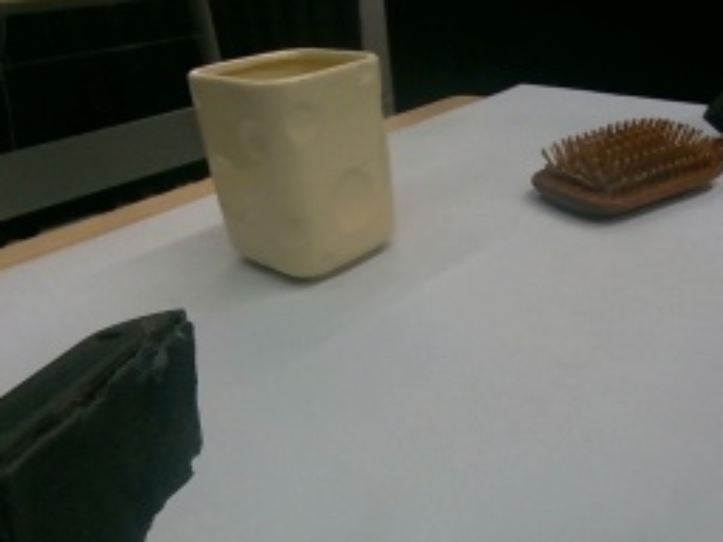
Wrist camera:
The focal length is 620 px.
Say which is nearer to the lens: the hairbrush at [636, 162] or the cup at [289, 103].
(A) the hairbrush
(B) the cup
(B) the cup
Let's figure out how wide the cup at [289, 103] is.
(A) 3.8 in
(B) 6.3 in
(A) 3.8 in
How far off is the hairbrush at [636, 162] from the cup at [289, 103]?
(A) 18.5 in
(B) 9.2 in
(B) 9.2 in
